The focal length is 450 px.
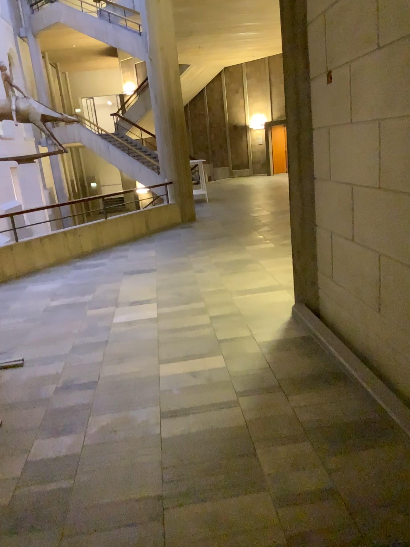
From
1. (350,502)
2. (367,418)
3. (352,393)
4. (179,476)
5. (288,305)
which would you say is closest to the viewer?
(350,502)

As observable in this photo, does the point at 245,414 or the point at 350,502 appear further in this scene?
the point at 245,414

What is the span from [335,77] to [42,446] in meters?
3.01

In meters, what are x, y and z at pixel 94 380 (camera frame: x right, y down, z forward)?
(-0.81, 0.83, 3.34)

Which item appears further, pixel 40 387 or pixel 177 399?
pixel 40 387

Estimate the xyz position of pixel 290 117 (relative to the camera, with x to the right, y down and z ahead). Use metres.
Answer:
(0.73, -1.27, 3.84)

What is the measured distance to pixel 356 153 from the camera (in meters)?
2.94

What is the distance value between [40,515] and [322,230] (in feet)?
9.29

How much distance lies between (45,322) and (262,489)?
3.21m

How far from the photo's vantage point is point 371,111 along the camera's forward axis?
105 inches

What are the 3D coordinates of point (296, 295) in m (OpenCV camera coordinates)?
(0.89, 0.26, 4.37)

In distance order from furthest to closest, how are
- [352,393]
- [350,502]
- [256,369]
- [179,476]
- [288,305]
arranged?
[288,305], [256,369], [352,393], [179,476], [350,502]

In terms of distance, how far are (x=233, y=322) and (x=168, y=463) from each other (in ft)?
6.31

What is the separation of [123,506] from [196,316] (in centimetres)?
240

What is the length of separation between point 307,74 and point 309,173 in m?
0.78

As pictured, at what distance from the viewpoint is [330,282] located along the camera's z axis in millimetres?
3738

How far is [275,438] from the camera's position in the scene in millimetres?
2488

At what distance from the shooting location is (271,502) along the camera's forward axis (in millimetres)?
2051

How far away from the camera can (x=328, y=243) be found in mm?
3680

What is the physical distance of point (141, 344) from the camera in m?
3.91

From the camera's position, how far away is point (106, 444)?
2.58 m

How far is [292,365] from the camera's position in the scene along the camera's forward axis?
10.7 feet
